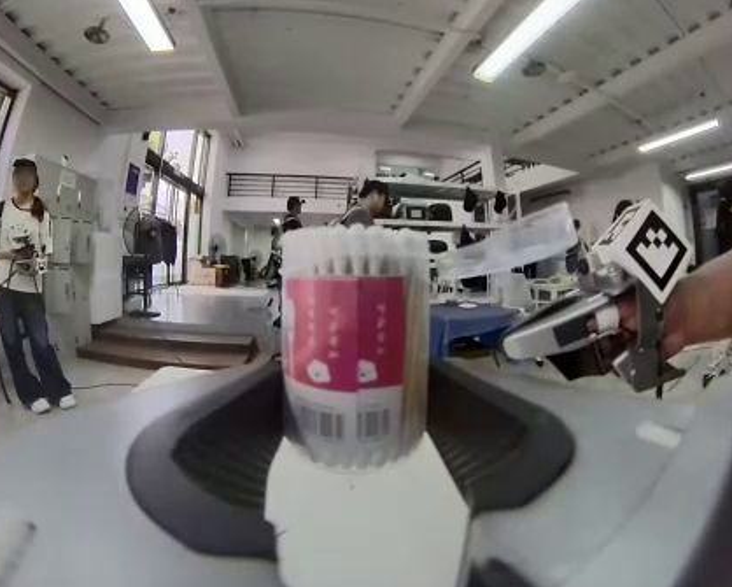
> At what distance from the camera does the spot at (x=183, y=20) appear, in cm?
102.7 cm.
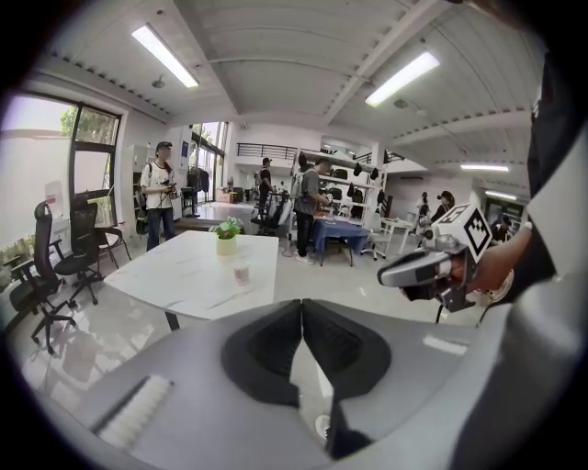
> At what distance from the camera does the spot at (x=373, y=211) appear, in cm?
310.6 cm.
